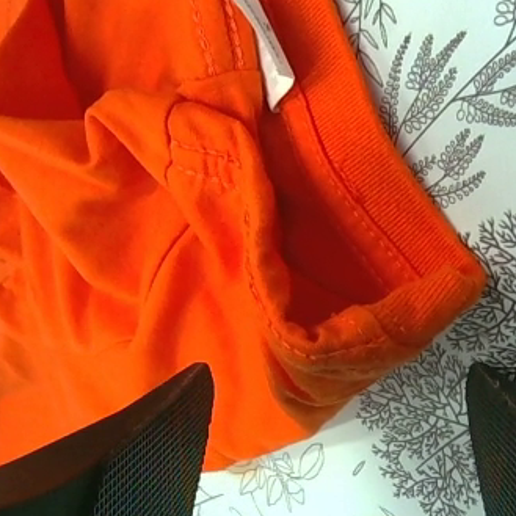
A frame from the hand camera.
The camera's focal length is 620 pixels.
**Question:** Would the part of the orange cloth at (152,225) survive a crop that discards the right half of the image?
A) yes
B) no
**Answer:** A

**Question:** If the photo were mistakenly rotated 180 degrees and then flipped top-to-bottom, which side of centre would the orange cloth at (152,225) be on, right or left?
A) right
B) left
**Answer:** A

